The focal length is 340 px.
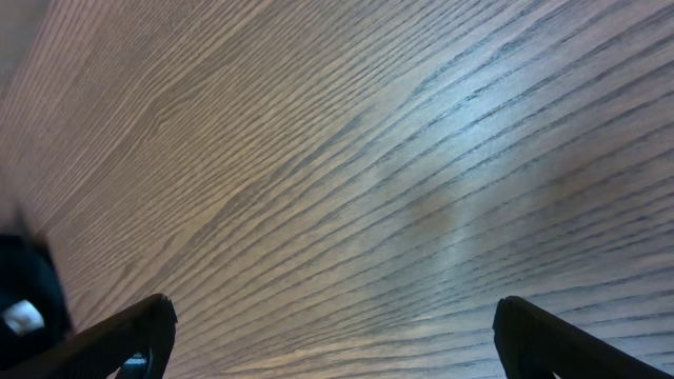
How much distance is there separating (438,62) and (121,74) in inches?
10.41

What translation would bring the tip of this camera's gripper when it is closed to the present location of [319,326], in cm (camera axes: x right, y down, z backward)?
(-1.0, 5.9, -13.6)

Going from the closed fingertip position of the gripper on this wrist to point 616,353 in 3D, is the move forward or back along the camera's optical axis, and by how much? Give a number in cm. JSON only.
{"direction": "back", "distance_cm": 3.3}

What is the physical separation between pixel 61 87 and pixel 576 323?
454mm

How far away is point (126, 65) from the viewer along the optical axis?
0.936ft

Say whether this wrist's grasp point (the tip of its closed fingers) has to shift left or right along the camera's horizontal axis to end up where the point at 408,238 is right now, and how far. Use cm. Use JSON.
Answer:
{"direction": "right", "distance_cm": 4.2}

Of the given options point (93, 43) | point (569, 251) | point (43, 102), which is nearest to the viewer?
point (569, 251)

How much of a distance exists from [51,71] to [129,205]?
167 mm

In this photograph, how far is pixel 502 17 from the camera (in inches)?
6.18

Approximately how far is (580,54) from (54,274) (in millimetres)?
529

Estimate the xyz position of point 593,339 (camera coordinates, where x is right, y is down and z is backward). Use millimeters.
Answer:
(51, 30, -67)

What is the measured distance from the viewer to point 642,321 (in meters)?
0.149

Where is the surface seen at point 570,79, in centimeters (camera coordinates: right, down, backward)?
(10.4, -4.8, -14.9)

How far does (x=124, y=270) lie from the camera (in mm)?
329

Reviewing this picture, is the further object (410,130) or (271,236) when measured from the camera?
(271,236)

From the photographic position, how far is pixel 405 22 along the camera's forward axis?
0.177 m

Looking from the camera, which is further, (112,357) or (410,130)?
(410,130)

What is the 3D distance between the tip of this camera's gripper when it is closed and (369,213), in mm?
111

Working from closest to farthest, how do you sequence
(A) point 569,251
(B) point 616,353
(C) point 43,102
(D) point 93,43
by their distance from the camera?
(B) point 616,353
(A) point 569,251
(D) point 93,43
(C) point 43,102

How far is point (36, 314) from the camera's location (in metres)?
0.383

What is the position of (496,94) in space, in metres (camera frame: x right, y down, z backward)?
(0.078, -0.045, -0.163)

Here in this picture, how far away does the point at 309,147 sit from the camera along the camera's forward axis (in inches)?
8.46

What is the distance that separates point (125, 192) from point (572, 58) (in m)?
0.342

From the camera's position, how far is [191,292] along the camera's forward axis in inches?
11.32

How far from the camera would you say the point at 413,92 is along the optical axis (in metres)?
0.181

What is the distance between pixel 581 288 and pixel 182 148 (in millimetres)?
271

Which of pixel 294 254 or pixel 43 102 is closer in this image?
pixel 294 254
